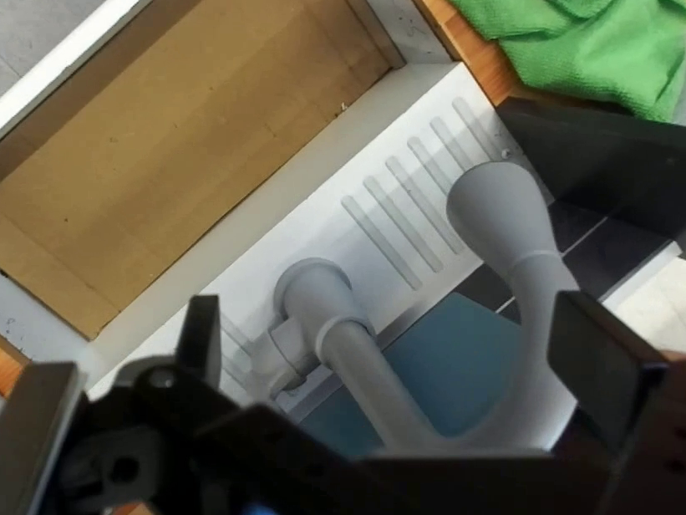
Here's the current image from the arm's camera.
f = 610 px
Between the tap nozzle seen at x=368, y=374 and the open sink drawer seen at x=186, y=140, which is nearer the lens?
the tap nozzle
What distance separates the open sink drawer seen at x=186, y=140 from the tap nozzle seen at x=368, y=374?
24.1 cm
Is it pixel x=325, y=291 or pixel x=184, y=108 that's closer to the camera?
pixel x=325, y=291
